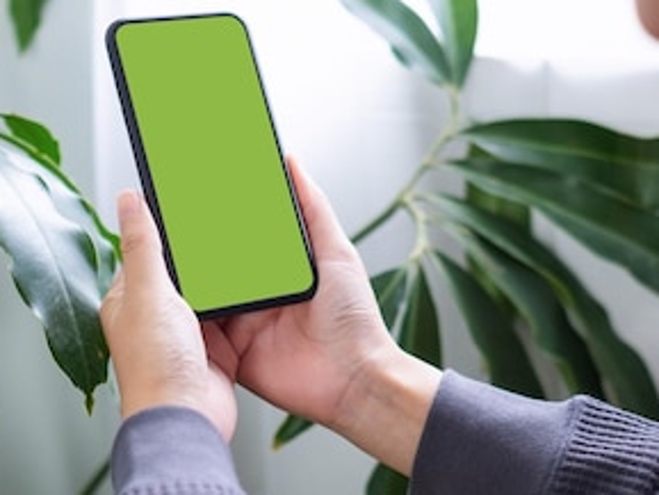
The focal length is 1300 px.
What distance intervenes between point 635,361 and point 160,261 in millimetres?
508

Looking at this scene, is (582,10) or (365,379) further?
(582,10)

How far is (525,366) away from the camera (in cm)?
109

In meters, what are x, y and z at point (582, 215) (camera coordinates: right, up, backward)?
(0.21, 0.03, -1.06)

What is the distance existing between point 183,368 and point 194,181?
15cm

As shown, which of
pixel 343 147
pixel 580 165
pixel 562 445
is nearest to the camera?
pixel 562 445

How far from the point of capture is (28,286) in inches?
26.5

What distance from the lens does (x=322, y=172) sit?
1276mm

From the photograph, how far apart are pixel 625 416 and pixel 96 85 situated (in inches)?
29.0

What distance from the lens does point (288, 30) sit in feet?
4.09

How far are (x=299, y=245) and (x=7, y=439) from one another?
753mm

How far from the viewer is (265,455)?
53.6 inches

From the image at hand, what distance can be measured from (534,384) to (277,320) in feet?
1.14

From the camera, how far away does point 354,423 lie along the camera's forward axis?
0.78 m

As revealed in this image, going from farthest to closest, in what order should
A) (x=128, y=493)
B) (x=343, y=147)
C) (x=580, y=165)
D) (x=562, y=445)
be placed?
(x=343, y=147)
(x=580, y=165)
(x=562, y=445)
(x=128, y=493)

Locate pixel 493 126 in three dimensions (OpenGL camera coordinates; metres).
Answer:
(0.14, 0.10, -1.09)

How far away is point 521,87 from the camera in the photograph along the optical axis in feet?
3.97

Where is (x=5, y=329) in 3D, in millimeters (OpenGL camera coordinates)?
(-350, -89, -1419)

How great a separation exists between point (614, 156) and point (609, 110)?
0.12 meters

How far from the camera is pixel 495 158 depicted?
1.13 m

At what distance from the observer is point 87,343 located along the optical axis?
68 centimetres

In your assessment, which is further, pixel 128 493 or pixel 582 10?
pixel 582 10
